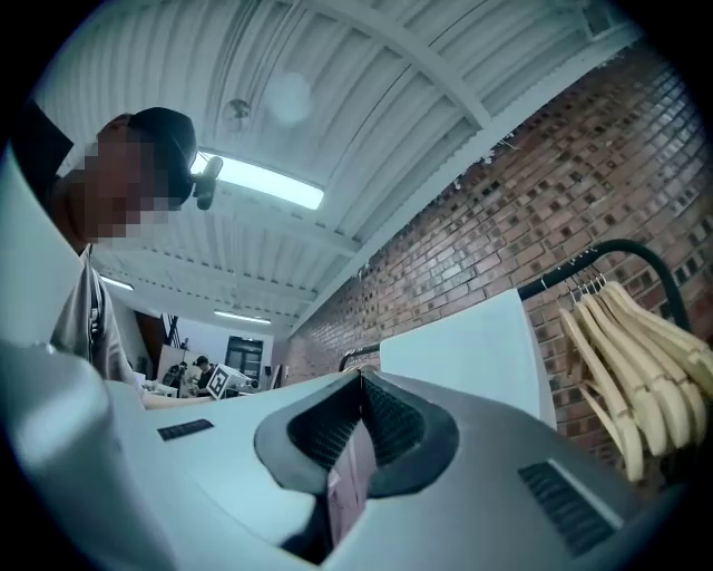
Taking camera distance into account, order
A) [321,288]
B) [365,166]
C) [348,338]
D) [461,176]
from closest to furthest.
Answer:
[461,176]
[365,166]
[348,338]
[321,288]

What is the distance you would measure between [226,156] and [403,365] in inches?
55.54

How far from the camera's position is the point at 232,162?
742 millimetres

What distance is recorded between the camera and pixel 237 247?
6.309ft

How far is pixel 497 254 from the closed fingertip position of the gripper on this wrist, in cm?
84.5

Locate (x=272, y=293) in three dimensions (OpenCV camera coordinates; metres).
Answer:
(-1.500, 0.086, 2.737)

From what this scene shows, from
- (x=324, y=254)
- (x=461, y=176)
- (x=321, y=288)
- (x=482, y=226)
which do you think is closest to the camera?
(x=482, y=226)

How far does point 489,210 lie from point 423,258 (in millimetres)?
468

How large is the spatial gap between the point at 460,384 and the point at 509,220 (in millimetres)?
766

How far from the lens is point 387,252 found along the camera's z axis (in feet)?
4.518

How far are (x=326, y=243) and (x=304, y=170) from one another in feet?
2.535

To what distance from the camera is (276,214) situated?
153.2 centimetres

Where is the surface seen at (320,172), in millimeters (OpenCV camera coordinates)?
(-328, -1002, 1255)

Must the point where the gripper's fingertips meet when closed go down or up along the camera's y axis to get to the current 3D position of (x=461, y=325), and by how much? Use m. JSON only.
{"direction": "down", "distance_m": 0.026}

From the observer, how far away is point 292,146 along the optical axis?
103.4 centimetres

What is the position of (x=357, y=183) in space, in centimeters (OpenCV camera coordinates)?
(-1.3, -95.4, 137.1)

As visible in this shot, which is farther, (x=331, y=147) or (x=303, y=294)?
(x=303, y=294)

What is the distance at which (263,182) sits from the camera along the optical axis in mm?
901

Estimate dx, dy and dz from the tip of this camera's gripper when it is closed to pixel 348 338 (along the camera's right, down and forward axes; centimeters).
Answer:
(-9.4, 43.0, 149.0)

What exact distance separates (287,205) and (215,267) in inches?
71.28

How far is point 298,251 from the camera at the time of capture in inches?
83.27

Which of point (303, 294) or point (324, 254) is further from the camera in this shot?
point (303, 294)

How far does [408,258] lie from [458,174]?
666 mm

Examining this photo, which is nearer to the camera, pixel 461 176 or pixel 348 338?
pixel 461 176

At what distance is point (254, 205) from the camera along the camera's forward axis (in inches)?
55.73

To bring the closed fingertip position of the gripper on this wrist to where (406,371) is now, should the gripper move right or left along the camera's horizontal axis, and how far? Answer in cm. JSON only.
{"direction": "right", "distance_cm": 13.7}

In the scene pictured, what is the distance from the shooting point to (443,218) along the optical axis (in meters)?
0.934
